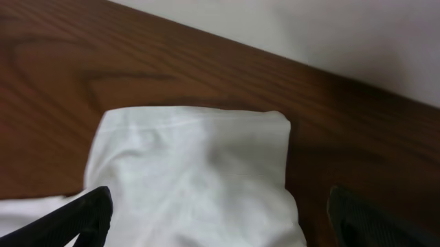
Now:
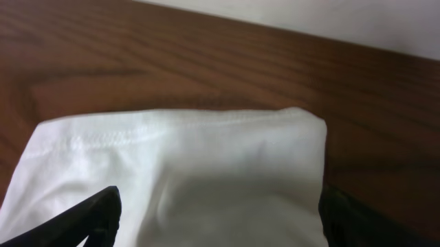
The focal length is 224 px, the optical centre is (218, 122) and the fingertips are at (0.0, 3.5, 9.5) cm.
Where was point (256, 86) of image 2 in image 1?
[252, 94]
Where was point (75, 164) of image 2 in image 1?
[131, 138]
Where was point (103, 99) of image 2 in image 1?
[147, 95]
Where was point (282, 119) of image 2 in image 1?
[267, 118]
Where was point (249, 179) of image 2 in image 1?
[245, 154]
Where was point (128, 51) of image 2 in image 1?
[162, 61]
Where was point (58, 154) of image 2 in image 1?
[120, 131]
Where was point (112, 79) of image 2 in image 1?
[152, 81]
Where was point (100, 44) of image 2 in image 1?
[141, 54]
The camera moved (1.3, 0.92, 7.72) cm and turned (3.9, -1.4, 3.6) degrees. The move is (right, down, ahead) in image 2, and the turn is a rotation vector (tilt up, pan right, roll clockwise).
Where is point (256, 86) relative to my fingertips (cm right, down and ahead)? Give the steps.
Same point in image 1: (252, 94)
Lens distortion: small
With the camera's turn undone = (252, 94) rotated by (-3.9, 1.4, -3.6) degrees = (256, 107)
Shift in y = 107 − 86 = 21 px
Pixels from centre = 107 − 122 = -15 px
Depth = (focal length × move down − pixels from centre × move ahead) / shift = (224 × 0.92 − (-15) × 7.72) / 21 = (206.08 − (-115.8)) / 21 = 321.88 / 21 = 15.3 cm
Right of the camera = (x − centre x) × depth / focal length = (256 − 218) × 15.3 / 224 = 2.6 cm
Down from the camera = (y − centre y) × depth / focal length = (86 − 122) × 15.3 / 224 = -2.5 cm
Offset = (right, down, depth) − fingertips = (2.6, -2.5, 15.3) − (0.0, 3.5, 9.5) = (2.6, -6.0, 5.8) cm
Would closing now pinch that exact spot? no
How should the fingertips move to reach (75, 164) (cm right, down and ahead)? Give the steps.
Same point in image 1: (131, 138)
Lens distortion: small
With the camera's turn undone = (131, 138) rotated by (-3.9, 1.4, -3.6) degrees = (138, 158)
Shift in x = 138 − 75 = 63 px
Pixels from centre = 138 − 218 = -80 px
Depth = (focal length × move right − pixels from centre × move ahead) / shift = (224 × 1.3 − (-80) × 7.72) / 63 = (291.2 − (-617.6)) / 63 = 908.8 / 63 = 14.4 cm
Right of the camera = (x − centre x) × depth / focal length = (75 − 218) × 14.4 / 224 = -9.2 cm
Down from the camera = (y − centre y) × depth / focal length = (164 − 122) × 14.4 / 224 = 2.7 cm
Offset = (right, down, depth) − fingertips = (-9.2, 2.7, 14.4) − (0.0, 3.5, 9.5) = (-9.2, -0.8, 4.9) cm
Would closing now pinch that exact spot? no
